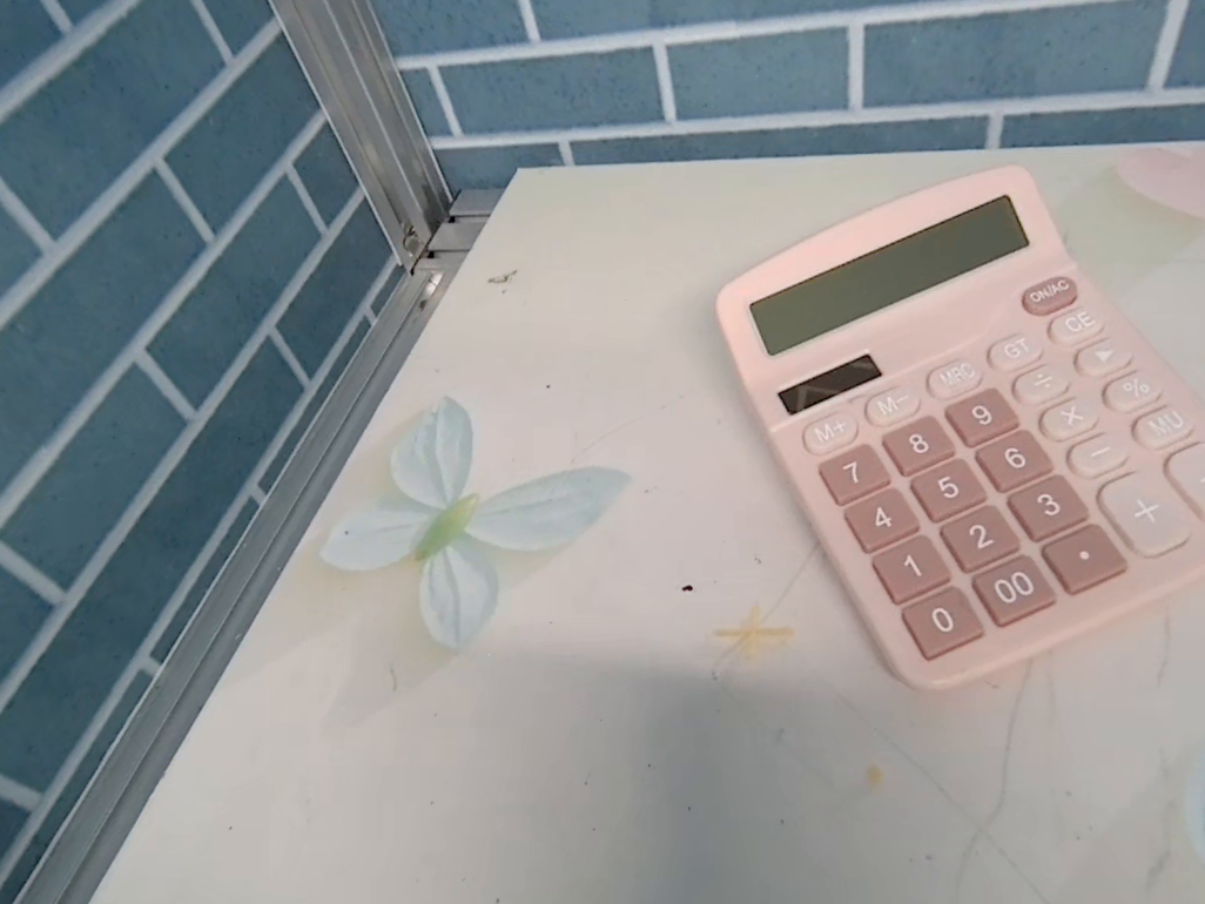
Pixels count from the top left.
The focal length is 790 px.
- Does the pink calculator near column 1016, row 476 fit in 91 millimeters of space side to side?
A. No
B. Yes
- A.
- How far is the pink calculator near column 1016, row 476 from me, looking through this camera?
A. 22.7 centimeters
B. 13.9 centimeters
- A.
